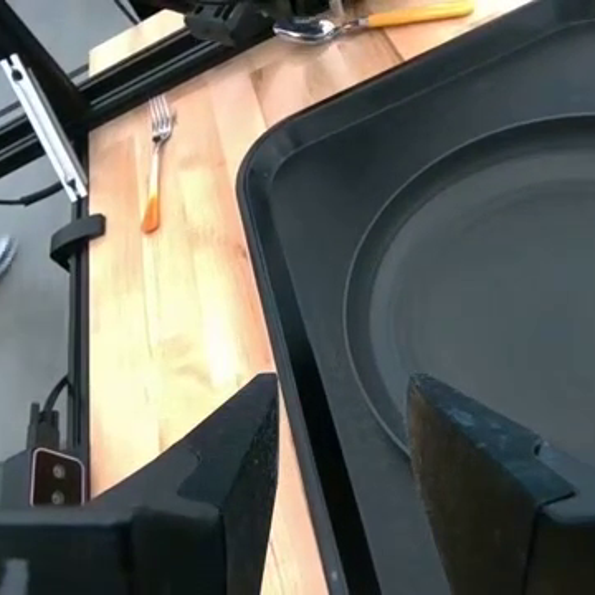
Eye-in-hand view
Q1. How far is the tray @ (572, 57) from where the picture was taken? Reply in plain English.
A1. The photo places the tray at a depth of 41.2 cm.

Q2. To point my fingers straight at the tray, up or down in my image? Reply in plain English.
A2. To line up on the tray, the camera view shows the gripper should go up.

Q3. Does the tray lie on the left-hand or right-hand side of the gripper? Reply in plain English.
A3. In this image, the tray sits on the gripper's right.

